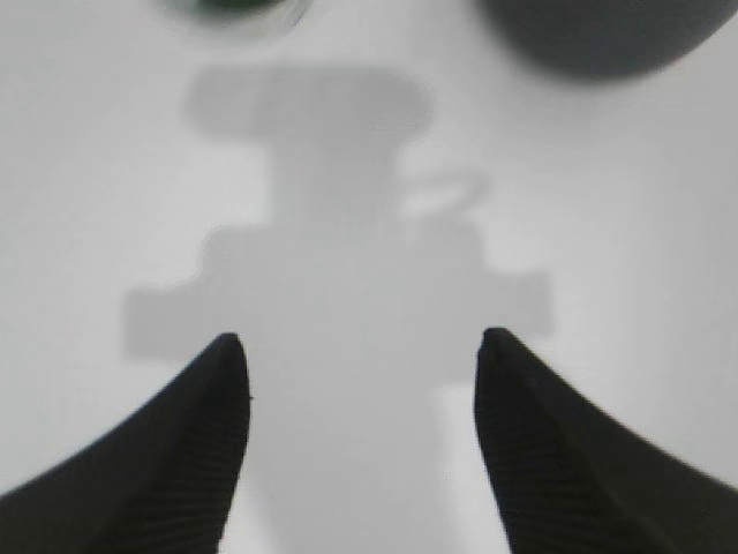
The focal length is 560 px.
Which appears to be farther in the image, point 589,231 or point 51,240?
point 589,231

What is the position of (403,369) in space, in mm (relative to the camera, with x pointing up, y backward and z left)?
(-39, -192, -11)

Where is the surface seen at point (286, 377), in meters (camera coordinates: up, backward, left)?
(-0.040, -0.184, 0.028)

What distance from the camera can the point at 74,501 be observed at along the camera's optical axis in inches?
2.56

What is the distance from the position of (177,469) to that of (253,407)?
103mm

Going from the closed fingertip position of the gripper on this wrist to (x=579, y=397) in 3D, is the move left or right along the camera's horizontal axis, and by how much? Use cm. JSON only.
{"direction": "right", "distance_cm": 3.4}

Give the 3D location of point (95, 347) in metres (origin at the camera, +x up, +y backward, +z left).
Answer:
(-0.028, -0.175, 0.085)

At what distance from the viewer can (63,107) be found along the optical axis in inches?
7.40

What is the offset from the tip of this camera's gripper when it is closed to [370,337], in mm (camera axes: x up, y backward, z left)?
(-2, -71, -1)

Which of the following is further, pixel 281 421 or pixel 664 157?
pixel 664 157

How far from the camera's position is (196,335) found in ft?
0.595

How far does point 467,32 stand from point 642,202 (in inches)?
3.76

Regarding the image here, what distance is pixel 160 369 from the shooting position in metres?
0.177

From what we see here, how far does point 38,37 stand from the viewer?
191 millimetres

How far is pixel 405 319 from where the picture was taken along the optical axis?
7.69 inches

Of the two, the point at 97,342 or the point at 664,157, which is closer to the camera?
the point at 97,342

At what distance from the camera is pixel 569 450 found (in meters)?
0.075

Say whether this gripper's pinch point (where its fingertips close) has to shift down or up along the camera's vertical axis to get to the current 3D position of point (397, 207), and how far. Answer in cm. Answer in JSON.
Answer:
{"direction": "up", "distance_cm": 4.3}

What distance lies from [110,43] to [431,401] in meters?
0.164

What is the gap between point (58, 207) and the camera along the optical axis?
7.14 inches

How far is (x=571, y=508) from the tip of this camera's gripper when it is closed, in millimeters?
56

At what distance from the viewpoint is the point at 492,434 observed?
0.358 feet

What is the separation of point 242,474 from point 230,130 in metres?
0.113

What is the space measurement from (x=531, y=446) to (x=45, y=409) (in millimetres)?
147
